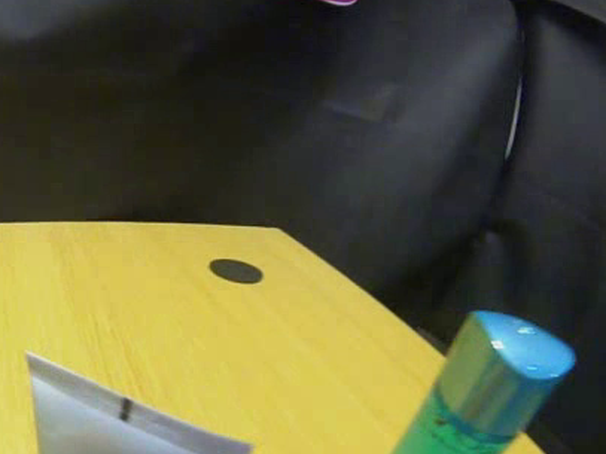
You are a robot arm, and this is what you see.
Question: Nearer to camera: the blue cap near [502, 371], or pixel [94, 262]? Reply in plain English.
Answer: The blue cap near [502, 371].

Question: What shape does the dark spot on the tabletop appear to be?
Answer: It looks like an oval.

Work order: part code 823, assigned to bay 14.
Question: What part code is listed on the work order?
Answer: The part code listed is 823.

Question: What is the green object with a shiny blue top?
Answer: A bottle with a cap

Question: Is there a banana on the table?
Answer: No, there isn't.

